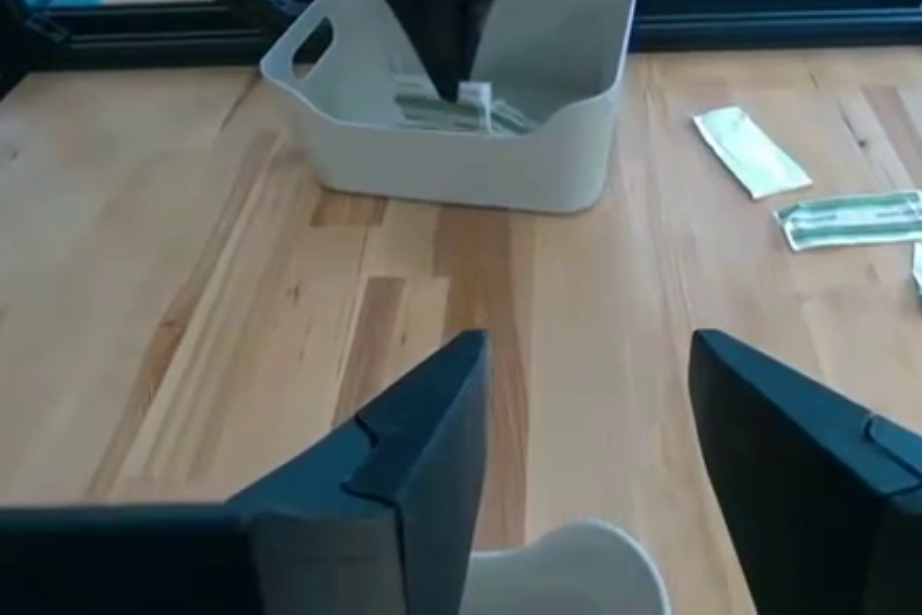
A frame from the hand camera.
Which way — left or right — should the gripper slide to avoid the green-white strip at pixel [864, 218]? Left
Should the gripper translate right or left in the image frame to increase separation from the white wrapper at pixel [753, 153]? Left
